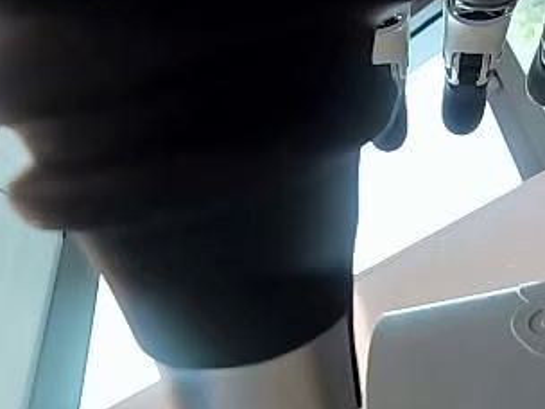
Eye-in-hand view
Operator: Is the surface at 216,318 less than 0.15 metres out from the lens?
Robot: yes
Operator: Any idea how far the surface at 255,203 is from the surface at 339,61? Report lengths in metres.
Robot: approx 0.018 metres
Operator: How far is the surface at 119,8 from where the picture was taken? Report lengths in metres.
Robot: Maybe 0.052 metres.
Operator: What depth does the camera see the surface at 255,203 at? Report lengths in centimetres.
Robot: About 5.6 centimetres.
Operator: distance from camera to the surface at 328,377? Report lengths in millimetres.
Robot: About 68 millimetres from the camera.
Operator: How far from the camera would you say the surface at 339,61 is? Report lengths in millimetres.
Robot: 59 millimetres, roughly.
